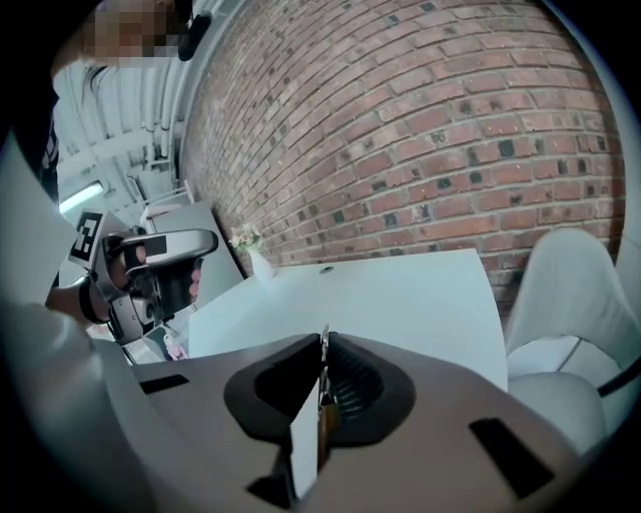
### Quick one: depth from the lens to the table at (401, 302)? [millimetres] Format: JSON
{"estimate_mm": 295}

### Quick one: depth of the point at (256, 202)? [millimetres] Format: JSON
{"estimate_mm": 827}

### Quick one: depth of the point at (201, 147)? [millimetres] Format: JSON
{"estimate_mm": 986}

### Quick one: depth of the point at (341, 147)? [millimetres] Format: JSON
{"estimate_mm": 429}

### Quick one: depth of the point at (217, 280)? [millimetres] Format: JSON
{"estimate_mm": 1193}

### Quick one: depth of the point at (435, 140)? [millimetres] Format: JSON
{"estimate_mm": 277}

